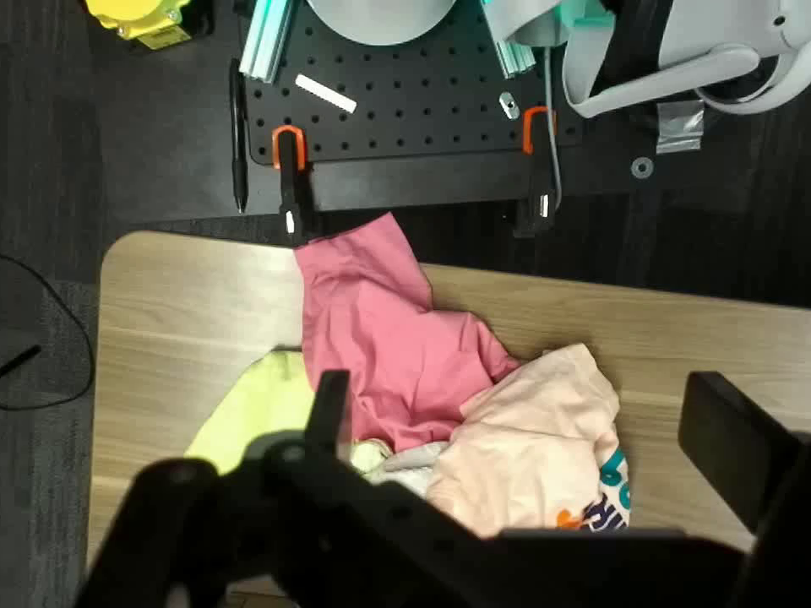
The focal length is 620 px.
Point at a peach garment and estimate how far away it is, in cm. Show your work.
Location: (518, 475)
Endpoints: (441, 453), (615, 434)
Apparent span = √((615 - 441)² + (453 - 434)²) = 175 px
Real span ≈ 17.3 cm
Distance = focal length × real span / apparent span = 620 × 17.3 / 175 = 61.3 cm
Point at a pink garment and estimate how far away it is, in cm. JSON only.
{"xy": [423, 355], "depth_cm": 62.0}
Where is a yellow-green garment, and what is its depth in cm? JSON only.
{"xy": [266, 404], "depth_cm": 63.0}
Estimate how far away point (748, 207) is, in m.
1.285
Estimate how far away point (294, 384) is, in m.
0.611
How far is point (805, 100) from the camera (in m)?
1.252
